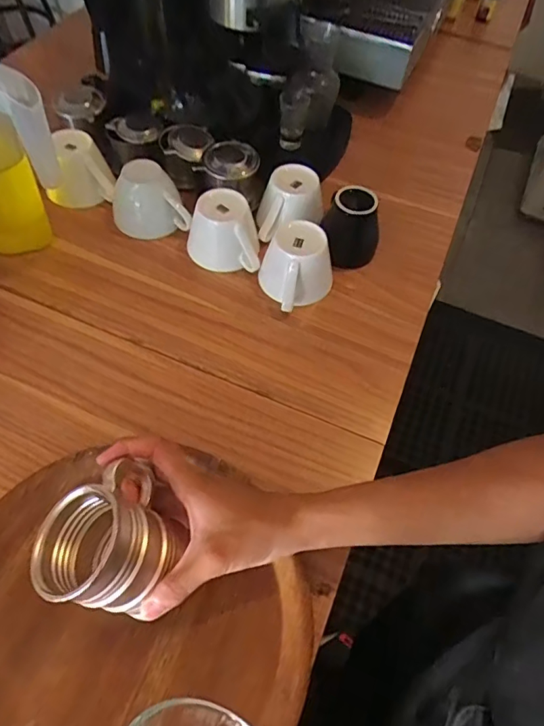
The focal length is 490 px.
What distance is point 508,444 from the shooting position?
14.99 inches

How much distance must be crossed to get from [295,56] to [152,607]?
0.635m

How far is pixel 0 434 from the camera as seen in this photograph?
0.474 m

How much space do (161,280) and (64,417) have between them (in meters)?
0.201

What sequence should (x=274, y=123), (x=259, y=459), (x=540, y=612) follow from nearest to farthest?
(x=540, y=612)
(x=259, y=459)
(x=274, y=123)

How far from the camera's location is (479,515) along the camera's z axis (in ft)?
1.196

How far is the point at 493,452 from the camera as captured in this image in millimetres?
378

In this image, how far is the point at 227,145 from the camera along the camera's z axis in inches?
25.54

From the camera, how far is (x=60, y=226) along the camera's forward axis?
2.046ft

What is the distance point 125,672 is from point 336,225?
48.7 centimetres

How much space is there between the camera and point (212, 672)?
373 millimetres

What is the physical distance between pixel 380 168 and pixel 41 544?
28.51 inches

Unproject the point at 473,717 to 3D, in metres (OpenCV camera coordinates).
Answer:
(0.146, 0.256, 0.352)

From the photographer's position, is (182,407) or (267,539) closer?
(267,539)

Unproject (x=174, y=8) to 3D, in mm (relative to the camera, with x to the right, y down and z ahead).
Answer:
(-126, -458, 628)

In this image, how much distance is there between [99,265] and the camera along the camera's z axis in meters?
0.600

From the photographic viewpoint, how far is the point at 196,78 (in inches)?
27.42

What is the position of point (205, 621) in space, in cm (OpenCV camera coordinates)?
(-5.4, 20.9, 39.4)

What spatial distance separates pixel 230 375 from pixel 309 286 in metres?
0.142

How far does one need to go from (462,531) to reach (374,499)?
0.245ft

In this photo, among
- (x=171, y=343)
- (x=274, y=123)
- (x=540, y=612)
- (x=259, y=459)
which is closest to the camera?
(x=540, y=612)

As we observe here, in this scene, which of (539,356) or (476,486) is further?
(539,356)
